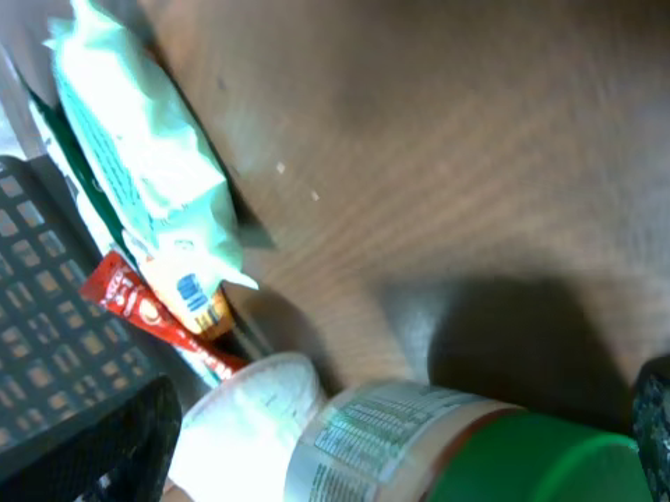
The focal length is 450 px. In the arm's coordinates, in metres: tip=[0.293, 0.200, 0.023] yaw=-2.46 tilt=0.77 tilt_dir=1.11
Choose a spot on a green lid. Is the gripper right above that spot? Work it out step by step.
Green lid: pixel (533, 459)
Spot straight below the gripper: (496, 313)
Error right in the image ≈ 0.025 m
Error up in the image ≈ -0.005 m
Image right, in the arm's axes = (cos(yaw), sin(yaw)) = (cos(-2.46), sin(-2.46)) = (-0.777, -0.630)
Image up, in the arm's axes = (-sin(yaw), cos(yaw)) = (0.630, -0.777)
Move = error right × image right + error up × image up = 0.025 × (-0.777, -0.630) + (-0.005) × (0.630, -0.777) = (-0.023, -0.012) m
New position = tip + move = (0.293, 0.200) + (-0.023, -0.012) = (0.270, 0.188) m
Distance to move = √((-0.023)² + (-0.012)²) = 0.026 m
Lined up (within 0.02 m)? 0.026 ≥ 0.02, so no
